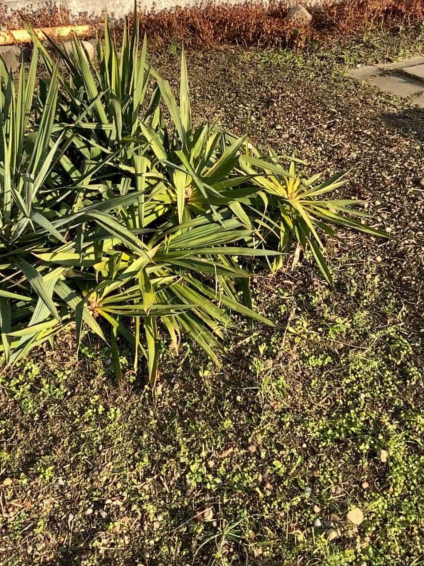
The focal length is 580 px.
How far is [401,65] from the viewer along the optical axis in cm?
467

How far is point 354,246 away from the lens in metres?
2.40

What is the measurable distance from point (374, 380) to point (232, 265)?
75cm

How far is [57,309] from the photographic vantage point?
208cm

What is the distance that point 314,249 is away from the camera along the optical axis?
2345 millimetres

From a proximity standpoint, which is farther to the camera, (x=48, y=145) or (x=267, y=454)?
(x=48, y=145)

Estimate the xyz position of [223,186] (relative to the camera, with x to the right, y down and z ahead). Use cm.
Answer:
(5, -38, 230)

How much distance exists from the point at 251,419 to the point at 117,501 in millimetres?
453

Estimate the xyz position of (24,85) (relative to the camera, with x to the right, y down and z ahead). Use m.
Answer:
(-0.65, -0.68, 1.96)

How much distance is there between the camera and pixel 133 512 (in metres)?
1.52

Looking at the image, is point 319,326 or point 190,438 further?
point 319,326

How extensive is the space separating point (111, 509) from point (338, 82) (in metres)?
3.65

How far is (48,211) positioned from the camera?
2081 millimetres

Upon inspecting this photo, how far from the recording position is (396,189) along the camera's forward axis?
2.78 metres

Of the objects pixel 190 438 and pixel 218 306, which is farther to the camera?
pixel 218 306

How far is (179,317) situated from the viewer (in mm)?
2045

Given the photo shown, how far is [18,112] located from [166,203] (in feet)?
2.04

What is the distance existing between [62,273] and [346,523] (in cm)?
114

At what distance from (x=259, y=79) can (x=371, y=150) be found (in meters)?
1.48

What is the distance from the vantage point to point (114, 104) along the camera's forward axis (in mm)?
2173

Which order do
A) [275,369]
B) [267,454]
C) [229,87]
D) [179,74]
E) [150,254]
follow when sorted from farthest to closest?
[229,87]
[179,74]
[150,254]
[275,369]
[267,454]

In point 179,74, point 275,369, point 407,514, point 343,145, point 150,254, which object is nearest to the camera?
point 407,514

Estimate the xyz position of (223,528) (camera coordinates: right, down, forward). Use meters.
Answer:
(0.03, 0.62, 1.49)
